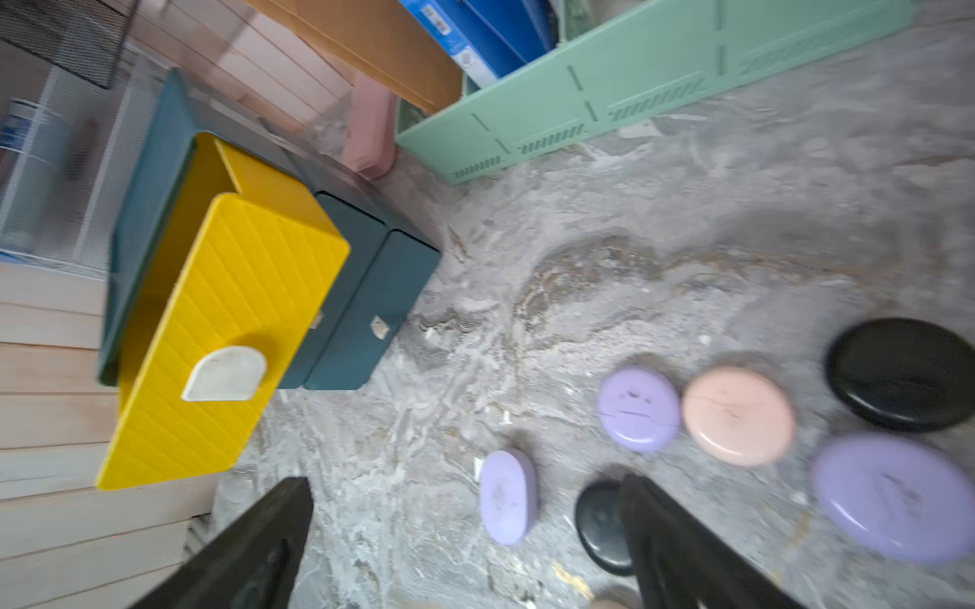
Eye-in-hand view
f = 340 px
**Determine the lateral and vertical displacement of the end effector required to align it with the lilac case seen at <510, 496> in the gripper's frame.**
2.9 cm to the right and 13.9 cm down

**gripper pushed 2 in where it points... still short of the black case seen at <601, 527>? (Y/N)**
Y

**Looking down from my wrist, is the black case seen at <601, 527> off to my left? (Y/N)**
N

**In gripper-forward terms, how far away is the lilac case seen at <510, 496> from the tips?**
9.8 cm

